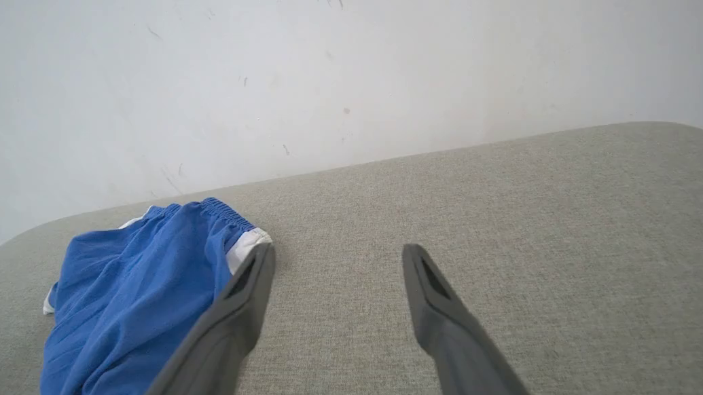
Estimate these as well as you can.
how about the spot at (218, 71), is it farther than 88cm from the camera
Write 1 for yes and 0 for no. 0
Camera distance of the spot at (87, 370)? 16.8cm
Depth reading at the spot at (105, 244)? 29.6cm
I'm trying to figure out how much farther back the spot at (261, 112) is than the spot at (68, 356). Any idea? 37.6cm
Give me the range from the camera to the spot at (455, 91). 52.1cm
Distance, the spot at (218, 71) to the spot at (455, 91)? 37.3cm
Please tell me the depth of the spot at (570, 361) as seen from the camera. 17.4cm
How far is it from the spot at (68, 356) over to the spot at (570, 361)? 28.8cm
